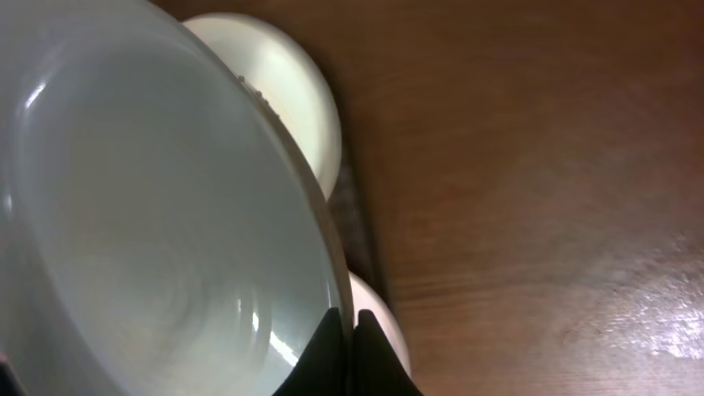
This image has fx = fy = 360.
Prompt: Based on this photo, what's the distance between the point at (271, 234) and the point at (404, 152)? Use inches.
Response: My estimate is 7.5 inches.

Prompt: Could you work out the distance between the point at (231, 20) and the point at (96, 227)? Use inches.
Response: That's roughly 8.2 inches.

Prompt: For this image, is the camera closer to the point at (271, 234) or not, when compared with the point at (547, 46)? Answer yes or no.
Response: yes

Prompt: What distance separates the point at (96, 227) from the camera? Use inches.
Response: I'd say 5.6 inches.

